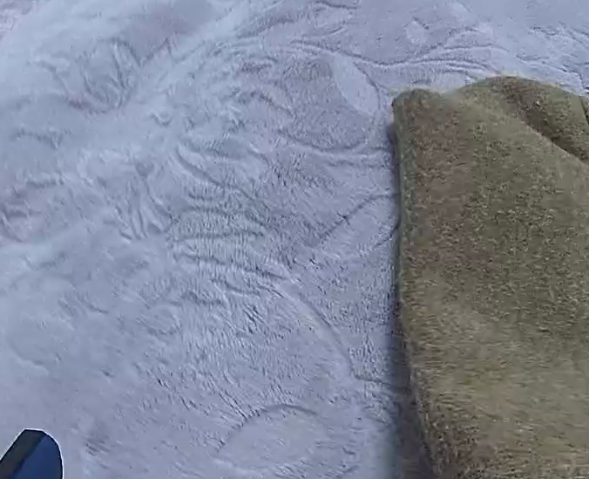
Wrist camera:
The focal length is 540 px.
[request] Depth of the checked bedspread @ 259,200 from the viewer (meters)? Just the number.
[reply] Not visible
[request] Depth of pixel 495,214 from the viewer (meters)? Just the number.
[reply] 0.149
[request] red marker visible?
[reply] No
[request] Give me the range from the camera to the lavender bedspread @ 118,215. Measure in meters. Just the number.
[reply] 0.164
